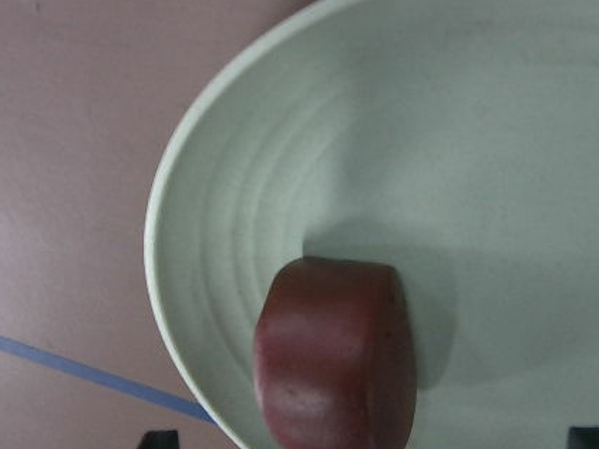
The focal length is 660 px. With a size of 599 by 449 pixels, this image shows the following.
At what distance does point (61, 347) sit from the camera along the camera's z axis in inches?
10.27

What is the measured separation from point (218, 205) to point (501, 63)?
0.266 ft

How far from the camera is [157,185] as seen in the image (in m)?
0.158

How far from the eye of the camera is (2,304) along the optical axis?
25.6cm

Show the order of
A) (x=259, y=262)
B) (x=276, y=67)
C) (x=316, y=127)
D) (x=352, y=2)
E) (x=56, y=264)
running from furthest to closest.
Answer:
(x=56, y=264) > (x=259, y=262) > (x=316, y=127) > (x=276, y=67) > (x=352, y=2)

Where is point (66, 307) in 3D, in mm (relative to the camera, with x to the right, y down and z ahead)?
(-85, 30, 244)

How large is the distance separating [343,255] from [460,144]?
0.160ft

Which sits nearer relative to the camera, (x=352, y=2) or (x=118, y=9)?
(x=352, y=2)

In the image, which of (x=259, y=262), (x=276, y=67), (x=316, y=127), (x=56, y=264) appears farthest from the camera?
(x=56, y=264)

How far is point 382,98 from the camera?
0.496ft

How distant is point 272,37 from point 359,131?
0.041 metres

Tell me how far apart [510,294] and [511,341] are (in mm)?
18

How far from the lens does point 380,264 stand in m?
0.180

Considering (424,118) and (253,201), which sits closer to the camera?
(424,118)

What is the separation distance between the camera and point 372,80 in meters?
0.148

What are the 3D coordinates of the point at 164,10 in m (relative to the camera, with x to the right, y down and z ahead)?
(-0.033, -0.052, 0.159)

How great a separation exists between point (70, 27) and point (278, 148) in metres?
0.062

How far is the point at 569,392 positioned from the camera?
18.9 centimetres

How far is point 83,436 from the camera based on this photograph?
0.299m

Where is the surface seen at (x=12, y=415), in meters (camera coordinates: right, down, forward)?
(-0.131, 0.087, 0.307)

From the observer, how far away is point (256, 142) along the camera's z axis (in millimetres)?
164

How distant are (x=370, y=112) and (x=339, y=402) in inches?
2.83

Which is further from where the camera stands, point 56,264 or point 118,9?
point 56,264
